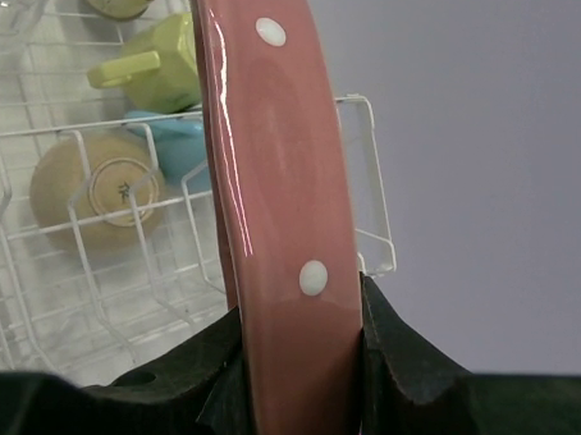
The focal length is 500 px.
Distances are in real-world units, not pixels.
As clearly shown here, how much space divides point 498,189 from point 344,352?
458mm

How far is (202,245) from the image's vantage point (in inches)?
23.51

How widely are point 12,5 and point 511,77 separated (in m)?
0.423

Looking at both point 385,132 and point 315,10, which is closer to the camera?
point 385,132

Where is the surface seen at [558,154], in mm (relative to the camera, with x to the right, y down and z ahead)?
(251, -60, 450)

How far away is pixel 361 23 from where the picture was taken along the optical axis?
0.598 metres

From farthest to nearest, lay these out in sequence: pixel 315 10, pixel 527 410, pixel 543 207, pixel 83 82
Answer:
pixel 315 10 → pixel 83 82 → pixel 543 207 → pixel 527 410

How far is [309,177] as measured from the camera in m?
0.096

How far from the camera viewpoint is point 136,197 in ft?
1.467

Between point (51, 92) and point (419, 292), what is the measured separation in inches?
18.08

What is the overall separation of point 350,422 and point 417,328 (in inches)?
21.96

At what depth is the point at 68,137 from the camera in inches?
20.17

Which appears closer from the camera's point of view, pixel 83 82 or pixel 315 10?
pixel 83 82

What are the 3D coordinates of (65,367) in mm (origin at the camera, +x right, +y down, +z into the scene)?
(-217, 146, 505)

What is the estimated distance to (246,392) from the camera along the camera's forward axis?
0.091 meters

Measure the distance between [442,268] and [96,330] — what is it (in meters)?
0.383

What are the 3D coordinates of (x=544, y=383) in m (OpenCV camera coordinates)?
(0.017, 0.011, 0.032)

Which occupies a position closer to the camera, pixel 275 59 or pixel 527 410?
pixel 527 410

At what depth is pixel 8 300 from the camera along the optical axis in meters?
0.479

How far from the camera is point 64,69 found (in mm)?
513

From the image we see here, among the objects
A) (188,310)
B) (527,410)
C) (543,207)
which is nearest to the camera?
(527,410)

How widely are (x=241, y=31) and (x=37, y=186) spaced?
403 millimetres

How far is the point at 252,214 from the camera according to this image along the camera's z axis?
0.299ft
